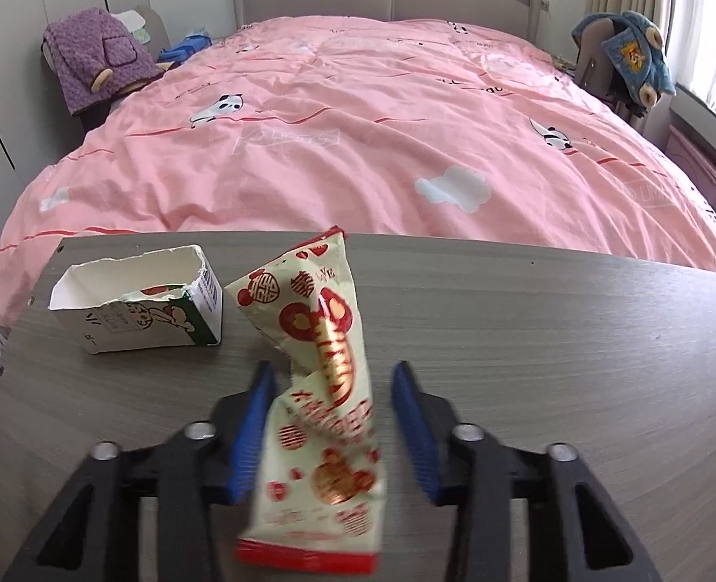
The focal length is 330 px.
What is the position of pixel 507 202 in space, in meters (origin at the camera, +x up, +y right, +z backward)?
(0.085, 0.146, -0.289)

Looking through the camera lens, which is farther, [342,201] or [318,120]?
[318,120]

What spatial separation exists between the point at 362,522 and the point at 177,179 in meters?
0.41

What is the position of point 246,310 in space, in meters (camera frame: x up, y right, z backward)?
(-0.007, -0.039, -0.110)

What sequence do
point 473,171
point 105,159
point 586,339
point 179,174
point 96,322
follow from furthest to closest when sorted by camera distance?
point 105,159 > point 179,174 > point 473,171 > point 586,339 > point 96,322

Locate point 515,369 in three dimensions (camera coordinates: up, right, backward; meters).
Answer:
(-0.035, 0.070, -0.131)

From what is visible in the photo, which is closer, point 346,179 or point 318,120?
point 346,179

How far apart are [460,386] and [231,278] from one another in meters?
0.12

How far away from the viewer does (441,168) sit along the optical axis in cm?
32.5

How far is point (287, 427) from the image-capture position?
9.6cm

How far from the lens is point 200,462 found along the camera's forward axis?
0.06 metres

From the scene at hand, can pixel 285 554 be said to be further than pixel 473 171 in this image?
No

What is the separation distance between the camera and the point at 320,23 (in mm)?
1166

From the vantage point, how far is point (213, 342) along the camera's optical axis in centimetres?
13.2

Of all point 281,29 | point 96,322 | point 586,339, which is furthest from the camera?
point 281,29

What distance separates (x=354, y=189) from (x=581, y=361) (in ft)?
0.85

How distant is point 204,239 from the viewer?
0.17 metres

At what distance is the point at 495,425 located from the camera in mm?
117

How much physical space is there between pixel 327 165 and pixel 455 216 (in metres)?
0.15

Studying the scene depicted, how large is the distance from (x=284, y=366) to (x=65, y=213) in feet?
1.38

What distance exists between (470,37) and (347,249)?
1665 millimetres

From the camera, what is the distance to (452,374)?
13.1 centimetres

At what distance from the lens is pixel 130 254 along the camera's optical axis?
0.550 ft
